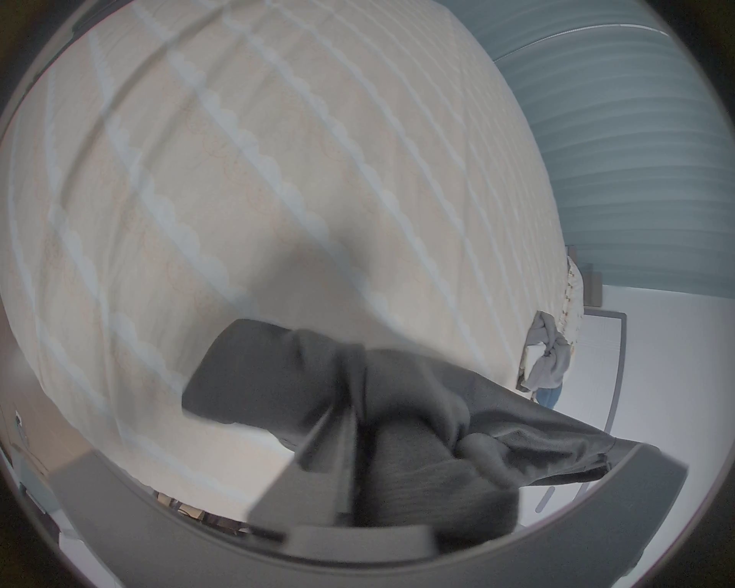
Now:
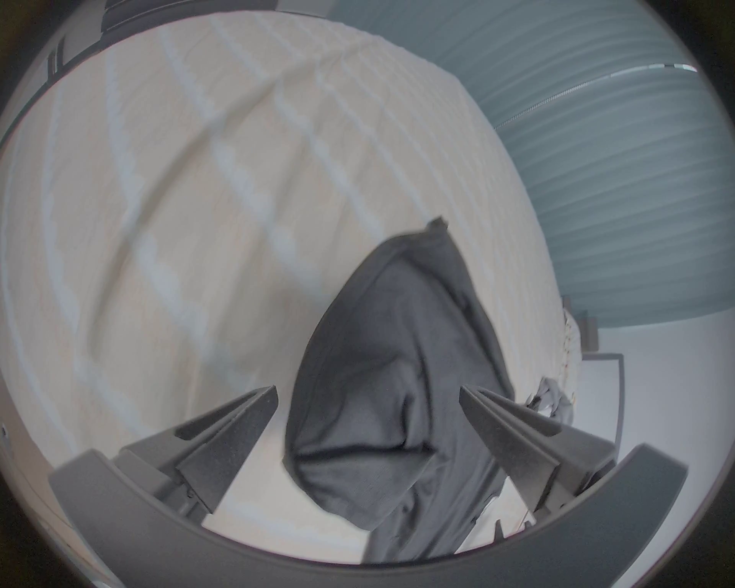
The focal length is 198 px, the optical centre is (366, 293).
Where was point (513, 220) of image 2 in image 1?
[503, 134]
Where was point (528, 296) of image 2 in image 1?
[519, 213]
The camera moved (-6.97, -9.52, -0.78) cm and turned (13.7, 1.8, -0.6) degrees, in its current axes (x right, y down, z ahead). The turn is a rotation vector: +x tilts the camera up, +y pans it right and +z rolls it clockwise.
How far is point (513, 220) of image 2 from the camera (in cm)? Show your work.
Same point in image 1: (503, 134)
Lens distortion: too large to triangulate
Depth ≈ 43.9 cm
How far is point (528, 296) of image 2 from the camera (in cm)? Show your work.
Same point in image 1: (519, 213)
Lens distortion: too large to triangulate
Depth ≈ 41.5 cm
